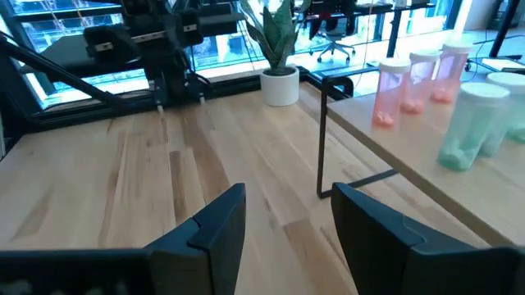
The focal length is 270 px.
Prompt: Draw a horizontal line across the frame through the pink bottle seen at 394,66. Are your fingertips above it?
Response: No.

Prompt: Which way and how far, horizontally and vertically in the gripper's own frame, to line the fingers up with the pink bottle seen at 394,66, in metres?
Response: It's 0.099 metres right and 0.042 metres up in the gripper's frame.

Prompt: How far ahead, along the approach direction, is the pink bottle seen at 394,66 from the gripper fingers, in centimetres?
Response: 14.3 centimetres.

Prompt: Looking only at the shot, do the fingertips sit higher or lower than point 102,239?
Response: The fingertips are higher in the shot.

